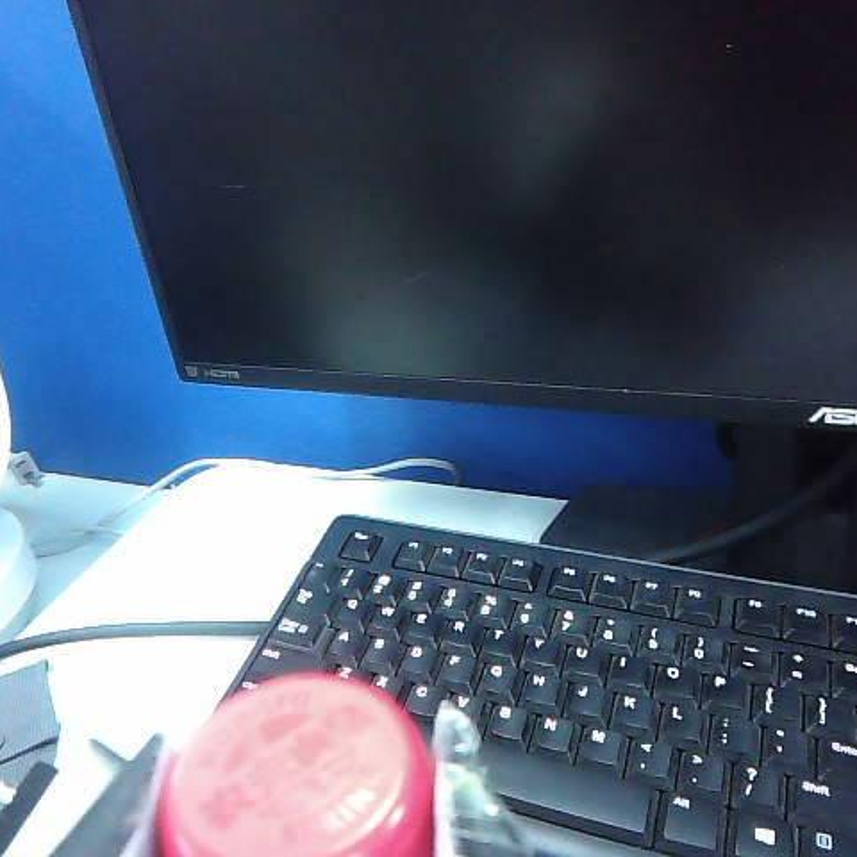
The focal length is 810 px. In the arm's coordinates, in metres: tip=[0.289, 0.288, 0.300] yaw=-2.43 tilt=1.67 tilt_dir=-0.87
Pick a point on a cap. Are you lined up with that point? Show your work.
Cap: at (295, 765)
Going straight down, the gripper lands at: (304, 745)
Gap right in the image ≈ -0.001 m
Gap up in the image ≈ -0.002 m
Image right, in the arm's axes = (cos(yaw), sin(yaw)) = (cos(-2.43), sin(-2.43)) = (-0.757, -0.653)
Image up, in the arm's axes = (-sin(yaw), cos(yaw)) = (0.653, -0.757)
Move = gap right × image right + gap up × image up = -0.001 × (-0.757, -0.653) + (-0.002) × (0.653, -0.757) = (-0.001, 0.002) m
Goal = tip + move = (0.289, 0.288) + (-0.001, 0.002) = (0.288, 0.290) m
Distance to move = √((-0.001)² + 0.002²) = 0.002 m
Lined up (within 0.02 m)? 0.002 < 0.02, so yes
